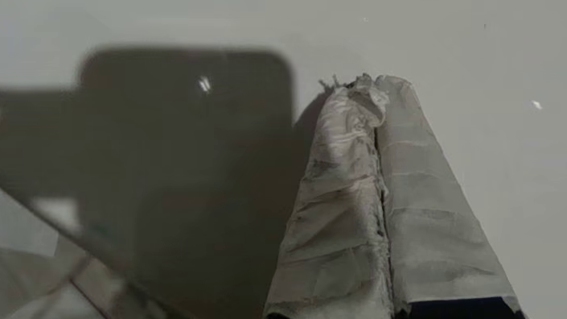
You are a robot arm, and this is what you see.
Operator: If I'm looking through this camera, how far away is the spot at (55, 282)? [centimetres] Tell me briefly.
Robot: About 72.4cm.
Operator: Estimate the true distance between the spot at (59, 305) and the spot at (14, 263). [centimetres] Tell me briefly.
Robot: It comes to 8.0cm.
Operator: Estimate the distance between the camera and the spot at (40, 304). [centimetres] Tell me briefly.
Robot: Somewhere near 71.6cm.
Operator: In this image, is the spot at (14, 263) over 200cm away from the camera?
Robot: No.
